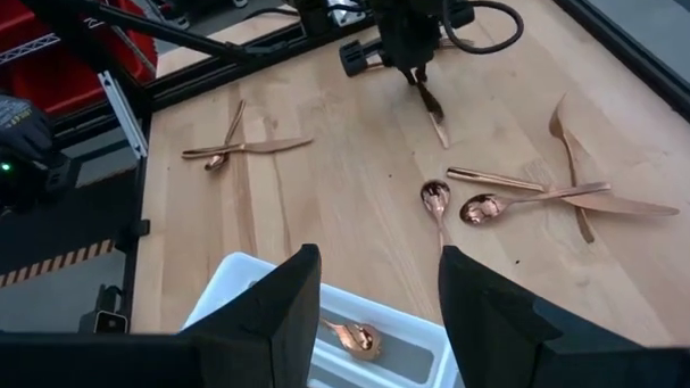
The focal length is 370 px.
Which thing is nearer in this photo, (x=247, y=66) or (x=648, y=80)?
(x=648, y=80)

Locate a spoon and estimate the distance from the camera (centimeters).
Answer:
(352, 337), 37.4 centimeters

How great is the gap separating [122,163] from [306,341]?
225.5 cm

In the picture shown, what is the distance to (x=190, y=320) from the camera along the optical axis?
1.307 feet

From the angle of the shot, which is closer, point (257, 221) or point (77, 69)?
point (257, 221)

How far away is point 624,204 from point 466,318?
40.7cm

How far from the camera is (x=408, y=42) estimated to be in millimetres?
443

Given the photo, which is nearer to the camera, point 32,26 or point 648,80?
point 648,80

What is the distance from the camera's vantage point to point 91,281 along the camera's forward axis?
1.599 metres

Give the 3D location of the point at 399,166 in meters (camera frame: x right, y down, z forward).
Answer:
(0.073, -0.036, 0.492)

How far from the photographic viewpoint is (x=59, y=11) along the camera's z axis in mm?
521

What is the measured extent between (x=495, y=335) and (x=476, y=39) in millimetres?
604

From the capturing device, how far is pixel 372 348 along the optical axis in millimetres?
357

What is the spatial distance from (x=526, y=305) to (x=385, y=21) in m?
0.447

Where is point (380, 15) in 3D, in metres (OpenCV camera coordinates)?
(0.043, -0.219, 0.451)

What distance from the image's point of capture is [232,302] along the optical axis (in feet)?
0.222

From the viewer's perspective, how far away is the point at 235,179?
1.827 ft

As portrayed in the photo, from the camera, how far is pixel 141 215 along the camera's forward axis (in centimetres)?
56.9
